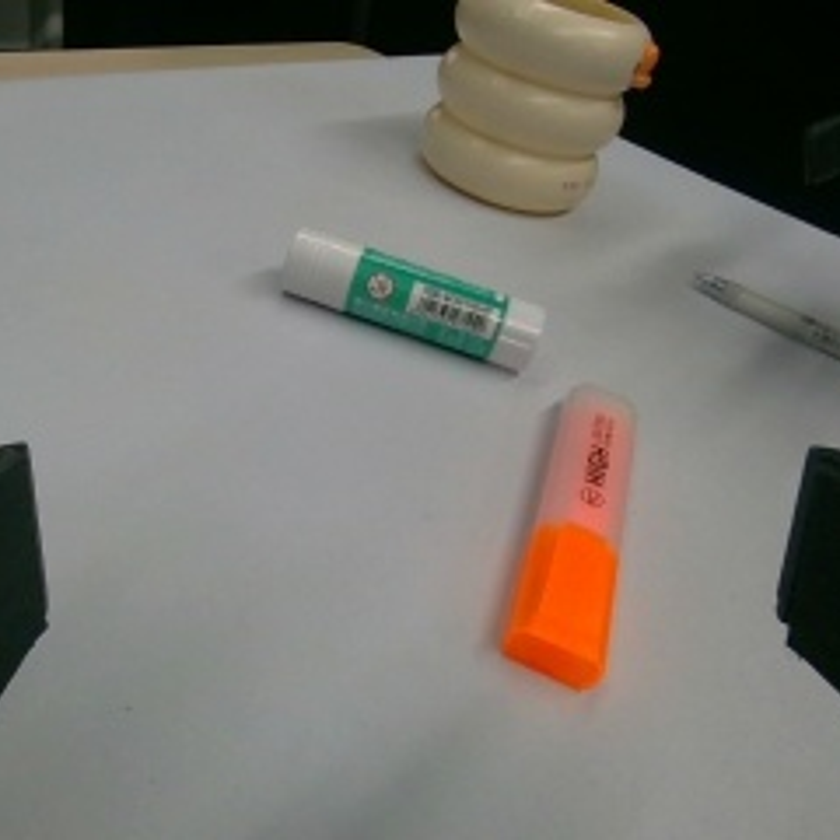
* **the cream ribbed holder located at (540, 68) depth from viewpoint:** 36.2 centimetres
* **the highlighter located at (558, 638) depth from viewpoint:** 18.2 centimetres
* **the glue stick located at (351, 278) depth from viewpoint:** 28.0 centimetres
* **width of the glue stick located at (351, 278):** 2.4 centimetres
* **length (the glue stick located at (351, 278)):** 9.7 centimetres
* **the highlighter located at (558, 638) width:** 2.4 centimetres
